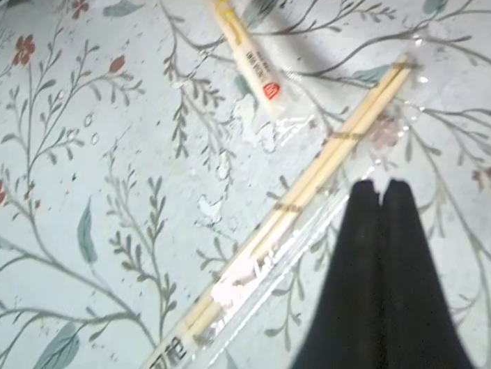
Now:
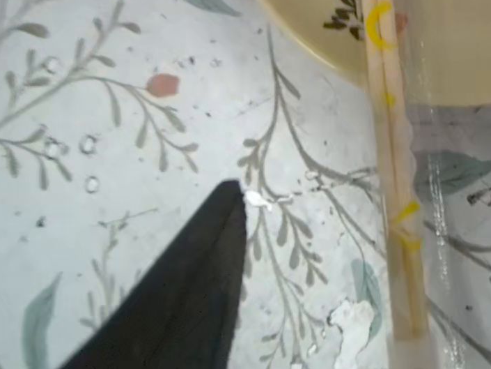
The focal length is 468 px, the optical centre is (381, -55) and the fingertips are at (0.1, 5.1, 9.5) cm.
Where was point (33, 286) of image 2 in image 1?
[77, 214]
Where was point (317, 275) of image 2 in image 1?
[219, 100]
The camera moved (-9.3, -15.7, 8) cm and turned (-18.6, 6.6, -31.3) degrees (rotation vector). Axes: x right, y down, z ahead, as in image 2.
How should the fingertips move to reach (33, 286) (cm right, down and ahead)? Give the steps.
Match in image 1: (77, 214)
Lens distortion: small
Corrected for the turn = (77, 214) rotated by (18.6, -6.6, 31.3) degrees = (-40, -146)
Shift in y = -146 - 286 = -432 px
Pixels from centre = -146 - (-55) = -91 px
Depth = (focal length × move down - pixels from centre × move ahead) / shift = (468 × (-15.7) - (-91) × 8) / (-432) = (-7347.6 - (-728)) / (-432) = -6619.6 / (-432) = 15.3 cm
Right of the camera ≈ -11.4 cm
Down from the camera ≈ 10.4 cm
Offset = (right, down, depth) - fingertips = (-11.4, 10.4, 15.3) - (0.1, 5.1, 9.5) = (-11.5, 5.3, 5.8) cm
Would the fingertips close on that exact spot? no
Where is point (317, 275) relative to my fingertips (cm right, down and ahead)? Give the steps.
Match in image 1: (219, 100)
Lens distortion: small
Corrected for the turn = (219, 100) rotated by (18.6, -6.6, 31.3) degrees = (143, -169)
Shift in y = -169 - 275 = -444 px
Pixels from centre = -169 - (-55) = -114 px
Depth = (focal length × move down - pixels from centre × move ahead) / shift = (468 × (-15.7) - (-114) × 8) / (-444) = (-7347.6 - (-912)) / (-444) = -6435.6 / (-444) = 14.5 cm
Right of the camera ≈ -2.0 cm
Down from the camera ≈ 9.6 cm
Offset = (right, down, depth) - fingertips = (-2.0, 9.6, 14.5) - (0.1, 5.1, 9.5) = (-2.1, 4.5, 5.0) cm
Would the fingertips close on that exact spot? no
